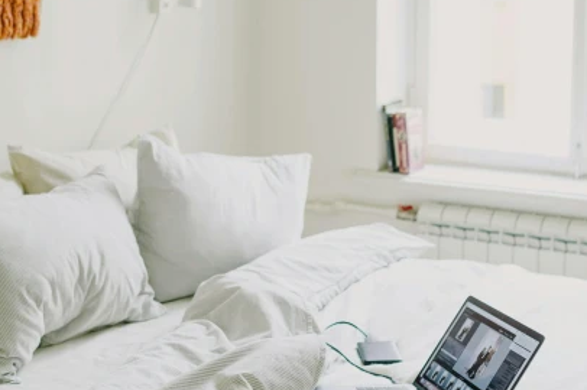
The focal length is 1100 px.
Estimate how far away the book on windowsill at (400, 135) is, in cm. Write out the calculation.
Opposite edges: (399, 104), (406, 175)
True span ≈ 23.8 cm
Span in the image = sqrt((406 - 399)^2 + (175 - 104)^2) = 71 px
Distance from the camera = focal length * true span / span in the image = 1100 * 23.8 / 71 = 368.7 cm
